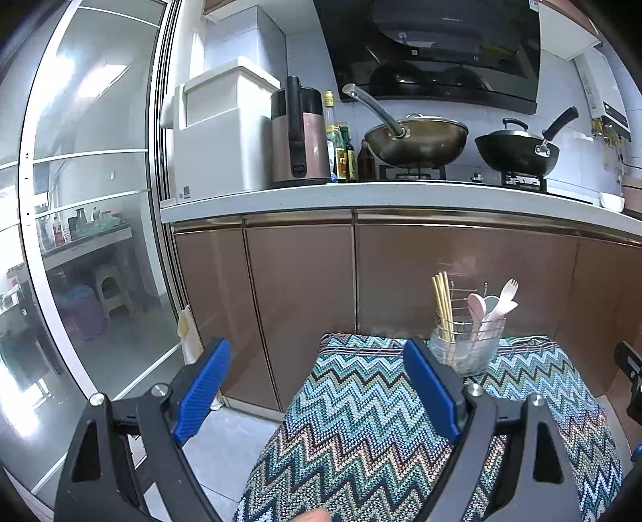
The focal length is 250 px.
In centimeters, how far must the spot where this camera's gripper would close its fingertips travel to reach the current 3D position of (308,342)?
51.4

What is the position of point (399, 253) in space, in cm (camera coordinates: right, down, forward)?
(16.6, -3.5, 48.0)

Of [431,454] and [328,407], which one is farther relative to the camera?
[328,407]

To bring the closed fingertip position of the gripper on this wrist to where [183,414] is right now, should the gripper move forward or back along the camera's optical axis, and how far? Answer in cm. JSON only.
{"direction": "back", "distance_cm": 6.7}

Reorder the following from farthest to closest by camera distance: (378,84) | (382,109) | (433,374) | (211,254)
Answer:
(378,84)
(211,254)
(382,109)
(433,374)

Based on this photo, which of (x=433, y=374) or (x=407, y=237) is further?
(x=407, y=237)

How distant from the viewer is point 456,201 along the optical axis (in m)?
0.405

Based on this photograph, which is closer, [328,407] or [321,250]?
[328,407]

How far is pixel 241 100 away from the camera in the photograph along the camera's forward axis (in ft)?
1.561

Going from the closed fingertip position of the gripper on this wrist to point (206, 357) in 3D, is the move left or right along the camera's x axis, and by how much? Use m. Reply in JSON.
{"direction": "left", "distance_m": 0.048}

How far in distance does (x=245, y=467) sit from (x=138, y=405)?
0.861m

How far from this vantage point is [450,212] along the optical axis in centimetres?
41.9

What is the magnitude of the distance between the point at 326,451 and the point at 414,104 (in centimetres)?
115.6

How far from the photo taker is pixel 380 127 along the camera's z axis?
0.554 metres

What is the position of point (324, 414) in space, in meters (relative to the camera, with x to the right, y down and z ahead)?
(0.011, 0.228, 0.344)

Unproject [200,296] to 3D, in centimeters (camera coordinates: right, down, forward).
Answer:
(-35.2, 7.9, 68.1)

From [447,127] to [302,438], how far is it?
744 millimetres

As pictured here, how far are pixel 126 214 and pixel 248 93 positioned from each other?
606 millimetres

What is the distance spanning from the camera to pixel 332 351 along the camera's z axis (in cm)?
50.6

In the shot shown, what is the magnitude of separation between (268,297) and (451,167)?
0.885 metres

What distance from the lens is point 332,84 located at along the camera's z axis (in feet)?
2.846

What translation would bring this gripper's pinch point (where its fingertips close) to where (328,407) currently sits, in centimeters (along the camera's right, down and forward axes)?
(1.8, 18.8, 22.7)

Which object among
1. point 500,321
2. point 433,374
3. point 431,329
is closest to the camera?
point 433,374

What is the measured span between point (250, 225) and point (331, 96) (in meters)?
0.553

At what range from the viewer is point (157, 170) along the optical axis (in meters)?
0.741

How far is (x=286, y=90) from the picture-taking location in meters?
0.424

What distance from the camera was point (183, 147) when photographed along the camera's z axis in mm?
537
